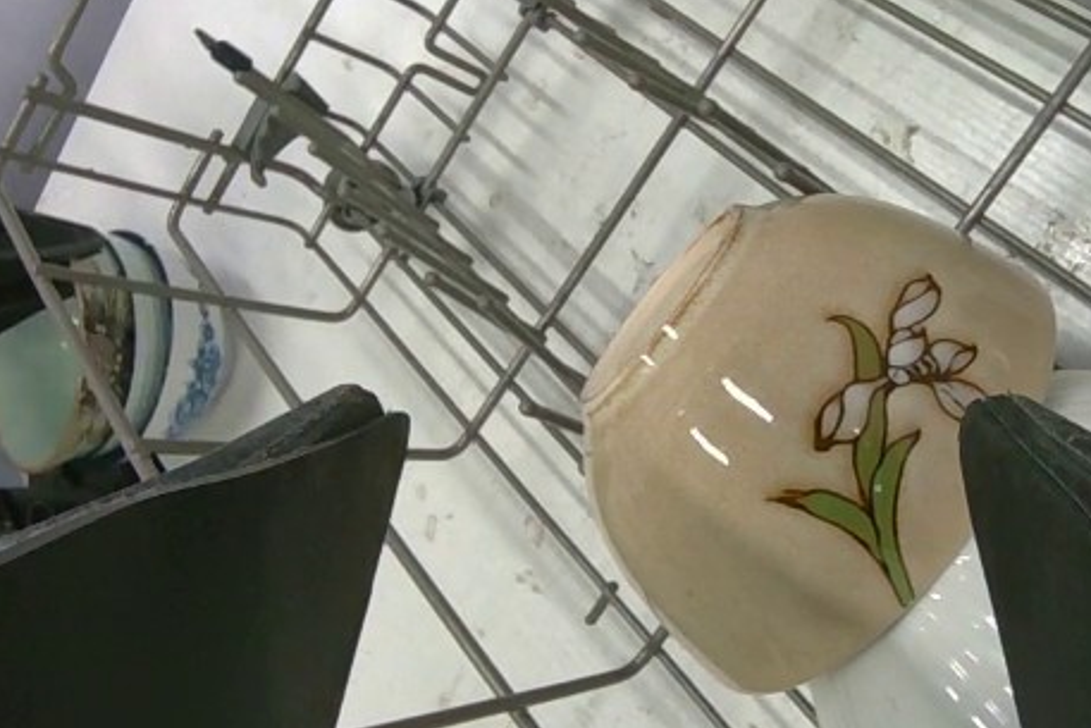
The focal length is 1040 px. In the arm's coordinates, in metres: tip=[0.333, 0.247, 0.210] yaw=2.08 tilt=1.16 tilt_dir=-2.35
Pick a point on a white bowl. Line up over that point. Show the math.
White bowl: pixel (982, 719)
Spot straight below the gripper: (819, 431)
Offset right in the picture ≈ 0.022 m
Offset up in the picture ≈ -0.050 m
Picture right, in the arm's axes = (cos(yaw), sin(yaw)) = (cos(2.08), sin(2.08)) = (-0.487, 0.873)
Picture up, in the arm's axes = (-sin(yaw), cos(yaw)) = (-0.873, -0.487)
Move = offset right × picture right + offset up × picture up = 0.022 × (-0.487, 0.873) + (-0.050) × (-0.873, -0.487) = (0.033, 0.044) m
Goal = tip + move = (0.333, 0.247) + (0.033, 0.044) = (0.366, 0.291) m
Distance to move = √(0.033² + 0.044²) = 0.055 m
Lined up to begin with (within 0.02 m)? 0.055 ≥ 0.02, so no
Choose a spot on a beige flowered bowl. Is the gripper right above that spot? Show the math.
Beige flowered bowl: pixel (812, 430)
Spot straight below the gripper: (819, 431)
Offset right in the picture ≈ -0.001 m
Offset up in the picture ≈ 0.000 m
Picture right, in the arm's axes = (cos(yaw), sin(yaw)) = (cos(2.08), sin(2.08)) = (-0.487, 0.873)
Picture up, in the arm's axes = (-sin(yaw), cos(yaw)) = (-0.873, -0.487)
Move = offset right × picture right + offset up × picture up = -0.001 × (-0.487, 0.873) + 0.000 × (-0.873, -0.487) = (0.000, -0.001) m
Goal = tip + move = (0.333, 0.247) + (0.000, -0.001) = (0.333, 0.246) m
Distance to move = √(0.000² + (-0.001)²) = 0.001 m
Lined up (within 0.02 m)? 0.001 < 0.02, so yes
